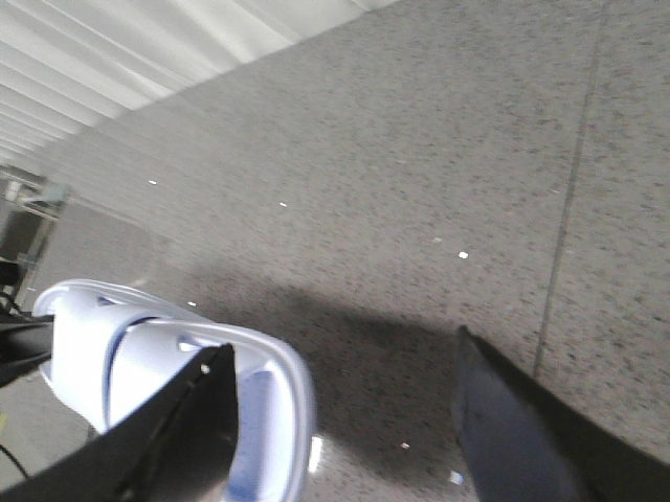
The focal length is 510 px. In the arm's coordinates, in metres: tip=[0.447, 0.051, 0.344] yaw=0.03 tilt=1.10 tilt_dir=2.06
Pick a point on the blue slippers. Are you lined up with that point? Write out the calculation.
Blue slippers: pixel (116, 350)
Where the gripper would land if it went straight down: (646, 478)
Gap right in the image ≈ -0.224 m
Gap up in the image ≈ 0.078 m
Image right, in the arm's axes = (cos(yaw), sin(yaw)) = (cos(0.03), sin(0.03)) = (1.000, 0.030)
Image up, in the arm's axes = (-sin(yaw), cos(yaw)) = (-0.030, 1.000)
Move = gap right × image right + gap up × image up = -0.224 × (1.000, 0.030) + 0.078 × (-0.030, 1.000) = (-0.226, 0.071) m
Goal = tip + move = (0.447, 0.051) + (-0.226, 0.071) = (0.221, 0.122) m
Length of the move = √((-0.226)² + 0.071²) = 0.237 m
Lined up (within 0.02 m)? 0.237 ≥ 0.02, so no
